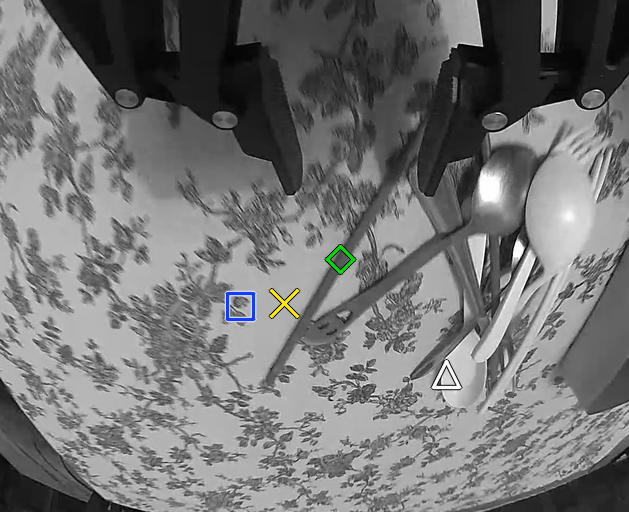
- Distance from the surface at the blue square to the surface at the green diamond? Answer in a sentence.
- A string stretched from the surface at the green diamond to the surface at the blue square would measure 62 millimetres.
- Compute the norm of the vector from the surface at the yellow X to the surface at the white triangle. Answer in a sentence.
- The surface at the yellow X and the surface at the white triangle sit about 121 millimetres from each other.
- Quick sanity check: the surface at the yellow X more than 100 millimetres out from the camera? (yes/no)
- yes
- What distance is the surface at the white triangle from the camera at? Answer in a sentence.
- The surface at the white triangle is at a depth of 209 millimetres.
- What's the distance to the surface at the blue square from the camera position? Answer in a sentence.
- Seen from the camera, the surface at the blue square lies at a depth of 183 millimetres.
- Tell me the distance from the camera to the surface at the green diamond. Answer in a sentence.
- The surface at the green diamond appears at a camera distance of 169 millimetres.
